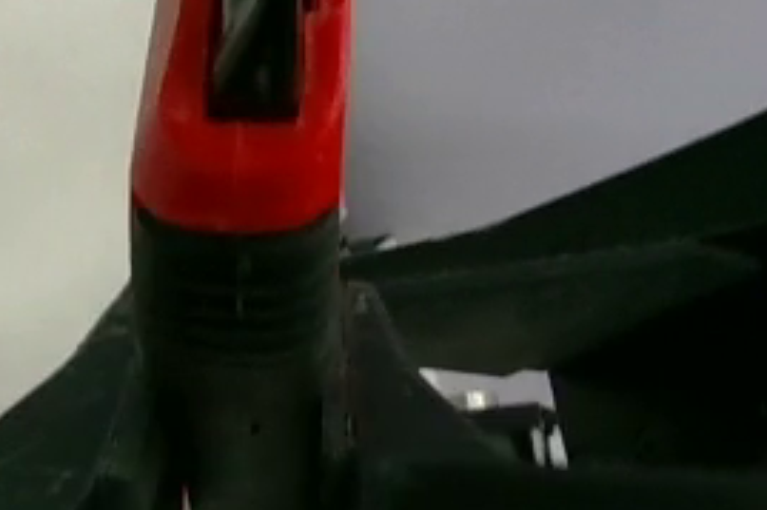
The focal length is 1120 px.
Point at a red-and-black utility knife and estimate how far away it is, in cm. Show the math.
Position in the image: (240, 132)
Edges: (132, 175), (340, 181)
Size in pixels = √((340 - 132)² + (181 - 175)²) = 208 px
True size ≈ 1.7 cm
Depth = focal length × true size / size in pixels = 1120 × 1.7 / 208 = 9.2 cm
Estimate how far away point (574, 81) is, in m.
0.771
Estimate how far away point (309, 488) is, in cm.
11.2
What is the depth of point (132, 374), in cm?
10.5
